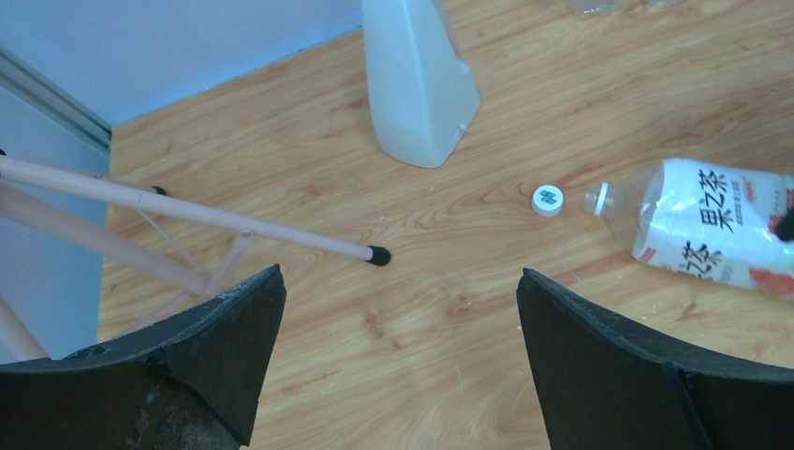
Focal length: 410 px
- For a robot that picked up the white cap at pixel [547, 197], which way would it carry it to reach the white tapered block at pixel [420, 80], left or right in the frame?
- Left.
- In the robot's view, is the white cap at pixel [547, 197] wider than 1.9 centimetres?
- Yes.
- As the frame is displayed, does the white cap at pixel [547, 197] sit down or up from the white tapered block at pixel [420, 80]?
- Down.
